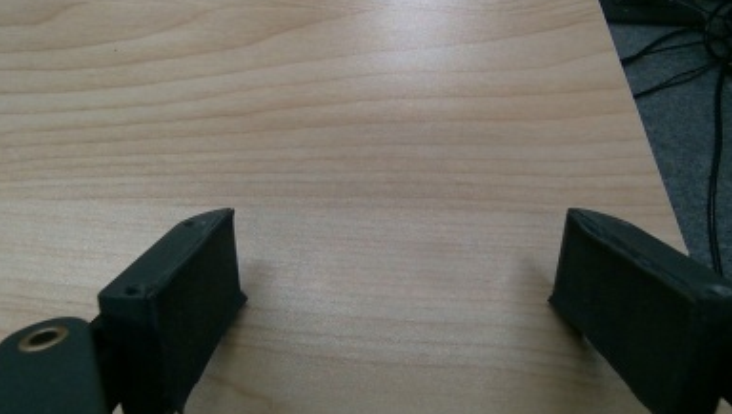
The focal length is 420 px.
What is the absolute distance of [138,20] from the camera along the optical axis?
0.15 meters

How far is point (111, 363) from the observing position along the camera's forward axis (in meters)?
0.06

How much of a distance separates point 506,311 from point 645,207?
0.171 feet

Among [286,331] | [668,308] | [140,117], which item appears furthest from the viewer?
[140,117]

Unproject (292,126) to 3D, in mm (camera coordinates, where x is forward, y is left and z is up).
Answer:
(128, 23, 25)

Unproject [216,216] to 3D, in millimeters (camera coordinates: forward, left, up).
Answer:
(82, 30, -2)

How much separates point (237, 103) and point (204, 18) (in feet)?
0.15

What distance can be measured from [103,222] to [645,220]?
0.15 m

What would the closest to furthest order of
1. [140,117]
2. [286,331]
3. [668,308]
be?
[668,308]
[286,331]
[140,117]

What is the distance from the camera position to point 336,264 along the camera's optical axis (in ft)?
0.35

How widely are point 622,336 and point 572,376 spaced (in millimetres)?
28

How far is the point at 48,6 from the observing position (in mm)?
155

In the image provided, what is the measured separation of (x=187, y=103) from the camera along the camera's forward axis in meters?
0.13

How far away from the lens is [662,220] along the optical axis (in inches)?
4.43

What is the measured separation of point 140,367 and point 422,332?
6.0 centimetres

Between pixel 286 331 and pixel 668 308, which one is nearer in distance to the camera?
pixel 668 308

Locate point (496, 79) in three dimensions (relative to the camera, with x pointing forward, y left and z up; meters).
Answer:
(0.137, -0.043, 0.042)

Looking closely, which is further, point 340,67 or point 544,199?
point 340,67

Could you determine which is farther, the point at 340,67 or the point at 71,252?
the point at 340,67

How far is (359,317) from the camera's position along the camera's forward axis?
0.10 m

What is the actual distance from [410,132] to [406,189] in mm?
20

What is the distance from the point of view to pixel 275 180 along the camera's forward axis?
0.12 metres

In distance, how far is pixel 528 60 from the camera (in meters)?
0.14
